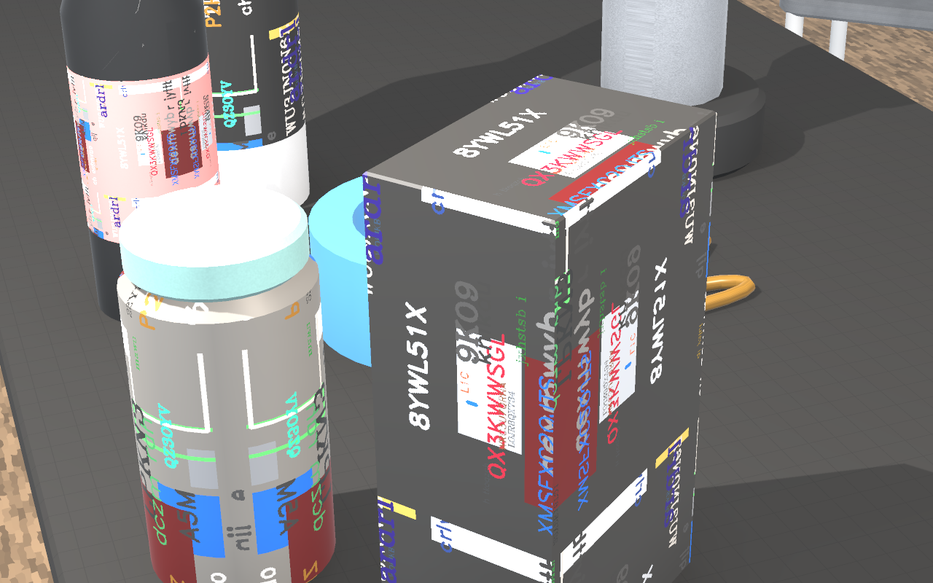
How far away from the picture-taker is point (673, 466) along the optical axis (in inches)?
21.08

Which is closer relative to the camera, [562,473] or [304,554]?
[562,473]

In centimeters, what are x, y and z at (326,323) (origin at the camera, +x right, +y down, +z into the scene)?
(-6.0, 1.4, 70.9)

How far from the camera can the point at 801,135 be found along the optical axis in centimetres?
92.1

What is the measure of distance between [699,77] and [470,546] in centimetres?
43.3

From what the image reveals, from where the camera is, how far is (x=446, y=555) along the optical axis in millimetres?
499

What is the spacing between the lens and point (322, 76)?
101.8 centimetres

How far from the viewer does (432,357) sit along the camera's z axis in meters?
0.469

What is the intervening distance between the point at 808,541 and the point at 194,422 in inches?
8.76

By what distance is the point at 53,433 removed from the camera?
653 mm

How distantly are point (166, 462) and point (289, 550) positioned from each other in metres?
0.052

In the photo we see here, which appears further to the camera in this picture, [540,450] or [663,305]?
[663,305]

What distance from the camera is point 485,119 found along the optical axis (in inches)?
19.30

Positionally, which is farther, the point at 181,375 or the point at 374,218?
the point at 181,375

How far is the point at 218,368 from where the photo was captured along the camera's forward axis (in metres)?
0.504

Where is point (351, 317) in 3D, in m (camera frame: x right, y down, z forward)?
(-0.048, 0.011, 0.691)

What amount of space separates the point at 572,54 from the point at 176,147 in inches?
16.10
